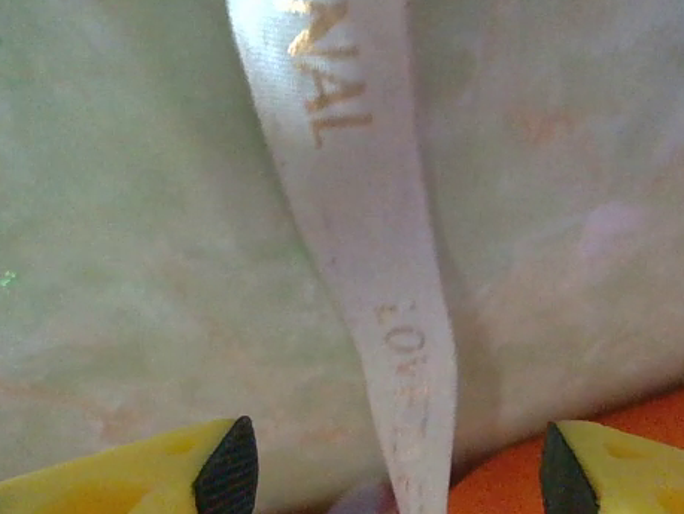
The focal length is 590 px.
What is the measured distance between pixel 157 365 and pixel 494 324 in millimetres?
85

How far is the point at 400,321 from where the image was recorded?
0.14 m

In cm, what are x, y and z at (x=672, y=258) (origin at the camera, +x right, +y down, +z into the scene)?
(9.0, 0.1, 15.3)

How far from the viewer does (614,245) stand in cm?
14.1

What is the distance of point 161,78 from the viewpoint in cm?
8.2

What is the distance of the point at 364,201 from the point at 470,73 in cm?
3.0

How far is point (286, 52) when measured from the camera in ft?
0.27

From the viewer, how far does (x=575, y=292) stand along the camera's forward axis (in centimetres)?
15.5

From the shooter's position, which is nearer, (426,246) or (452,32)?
(452,32)

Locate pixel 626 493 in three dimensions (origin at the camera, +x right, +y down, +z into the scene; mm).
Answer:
(33, 27, 65)

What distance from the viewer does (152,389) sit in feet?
0.47

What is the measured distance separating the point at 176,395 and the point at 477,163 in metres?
0.09

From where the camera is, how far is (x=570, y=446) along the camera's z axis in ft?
0.26

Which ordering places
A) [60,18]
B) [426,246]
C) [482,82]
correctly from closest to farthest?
[60,18]
[482,82]
[426,246]

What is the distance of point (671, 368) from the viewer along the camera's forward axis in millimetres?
215

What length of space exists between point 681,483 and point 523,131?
63mm

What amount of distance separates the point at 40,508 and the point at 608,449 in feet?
0.23

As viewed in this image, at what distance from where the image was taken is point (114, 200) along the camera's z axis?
3.84 inches

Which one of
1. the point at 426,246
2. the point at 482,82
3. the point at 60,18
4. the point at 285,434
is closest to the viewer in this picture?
the point at 60,18

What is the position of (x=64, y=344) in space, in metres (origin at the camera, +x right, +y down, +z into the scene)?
(-0.056, 0.018, 0.123)

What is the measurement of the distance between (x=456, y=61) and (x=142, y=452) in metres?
0.07

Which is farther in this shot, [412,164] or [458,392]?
[458,392]

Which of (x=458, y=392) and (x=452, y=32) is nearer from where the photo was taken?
(x=452, y=32)
